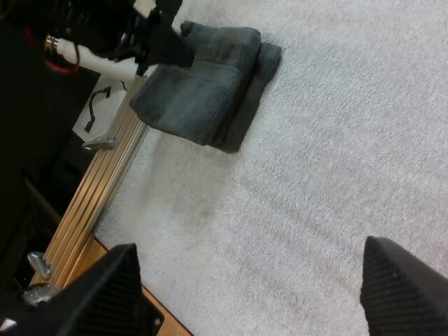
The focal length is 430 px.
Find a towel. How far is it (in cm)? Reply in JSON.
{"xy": [192, 103], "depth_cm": 55.2}
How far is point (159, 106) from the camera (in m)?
0.578
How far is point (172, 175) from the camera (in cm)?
60.9
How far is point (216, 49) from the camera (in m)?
0.556
